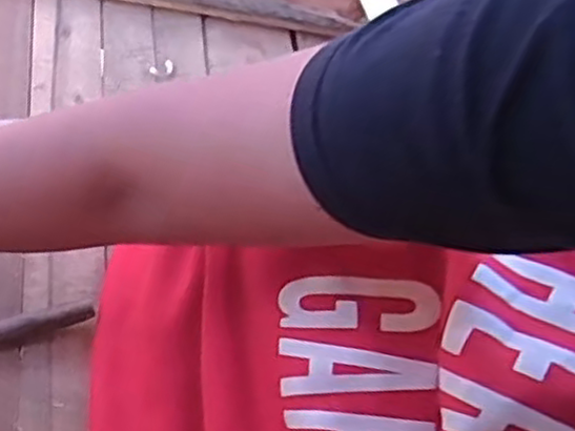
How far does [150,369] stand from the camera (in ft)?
1.671

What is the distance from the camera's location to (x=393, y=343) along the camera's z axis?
1.506ft

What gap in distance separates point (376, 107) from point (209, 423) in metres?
0.272

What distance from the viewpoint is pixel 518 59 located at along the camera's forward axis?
248 mm

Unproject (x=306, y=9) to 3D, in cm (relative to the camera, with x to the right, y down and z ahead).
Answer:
(1.2, -19.9, 74.2)

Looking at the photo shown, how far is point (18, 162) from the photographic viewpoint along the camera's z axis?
37.0cm

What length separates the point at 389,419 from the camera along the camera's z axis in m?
0.450

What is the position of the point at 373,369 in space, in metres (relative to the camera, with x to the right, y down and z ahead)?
(0.045, 0.091, 0.454)

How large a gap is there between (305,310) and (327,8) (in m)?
0.376

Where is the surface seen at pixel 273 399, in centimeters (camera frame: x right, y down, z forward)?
(-1.1, 11.5, 46.4)

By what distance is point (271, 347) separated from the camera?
1.537 feet

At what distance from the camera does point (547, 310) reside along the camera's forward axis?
0.438 metres

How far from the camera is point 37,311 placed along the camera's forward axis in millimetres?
552

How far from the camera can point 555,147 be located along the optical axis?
0.818 feet
